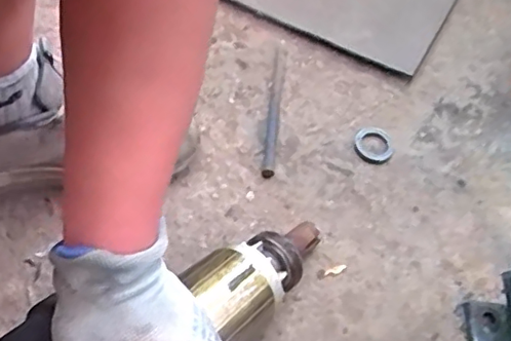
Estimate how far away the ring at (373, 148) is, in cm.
70.9
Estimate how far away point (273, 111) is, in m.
0.717
